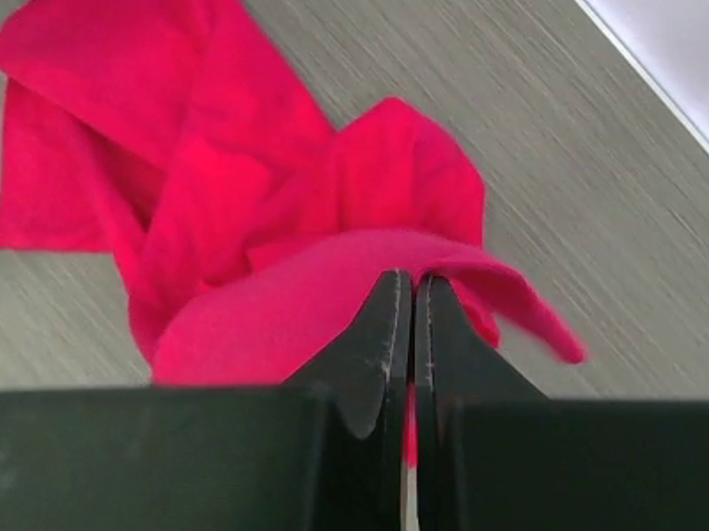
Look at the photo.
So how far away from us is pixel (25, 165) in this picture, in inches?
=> approximately 18.2 inches
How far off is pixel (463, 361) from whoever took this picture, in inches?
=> approximately 3.7 inches
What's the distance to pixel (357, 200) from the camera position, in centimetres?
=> approximately 44.7 centimetres
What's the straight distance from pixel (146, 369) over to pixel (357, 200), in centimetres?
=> approximately 16.9 centimetres
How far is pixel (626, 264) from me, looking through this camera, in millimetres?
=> approximately 496 millimetres
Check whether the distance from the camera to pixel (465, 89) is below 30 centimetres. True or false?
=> false
